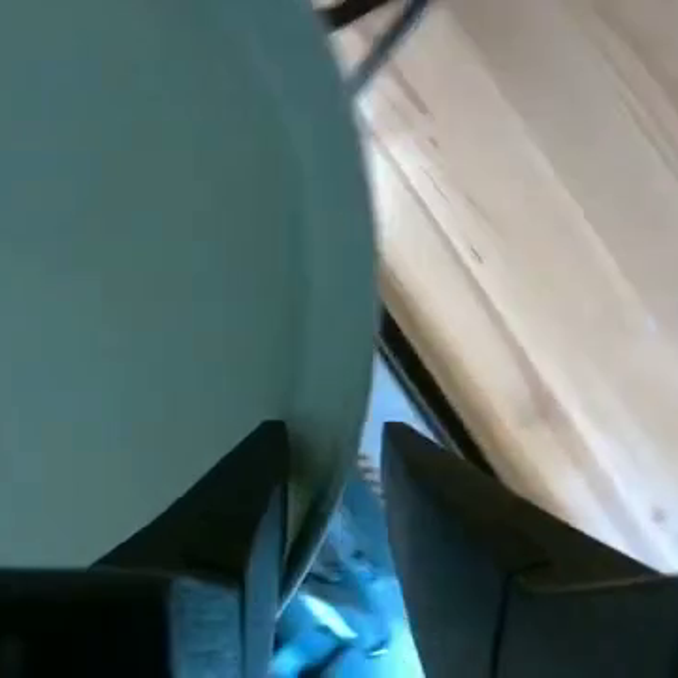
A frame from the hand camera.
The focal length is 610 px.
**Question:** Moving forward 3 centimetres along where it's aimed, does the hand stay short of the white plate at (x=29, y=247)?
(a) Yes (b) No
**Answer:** (a) Yes

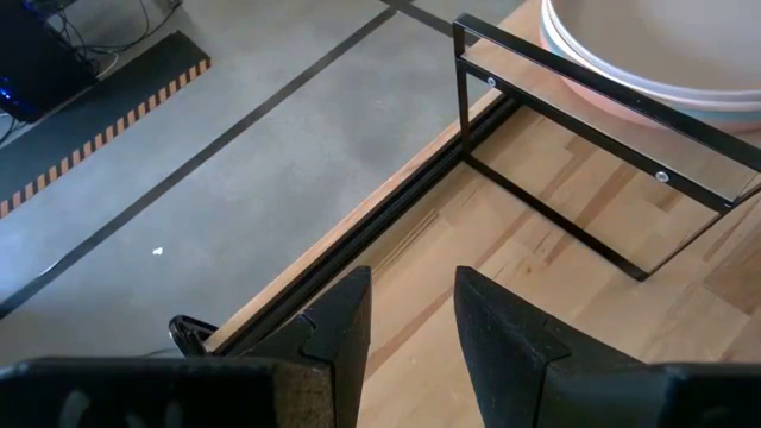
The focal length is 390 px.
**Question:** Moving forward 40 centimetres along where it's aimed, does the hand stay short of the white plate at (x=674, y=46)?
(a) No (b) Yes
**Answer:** (a) No

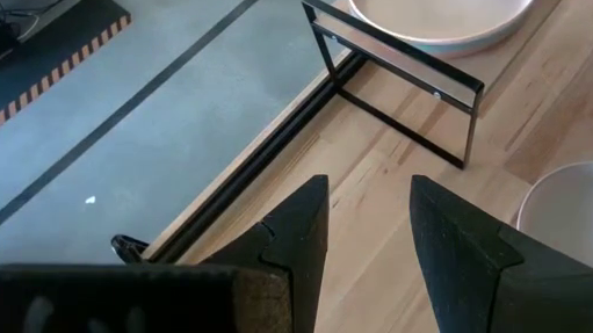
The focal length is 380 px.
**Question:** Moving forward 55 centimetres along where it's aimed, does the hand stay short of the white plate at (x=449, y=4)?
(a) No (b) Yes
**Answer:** (a) No

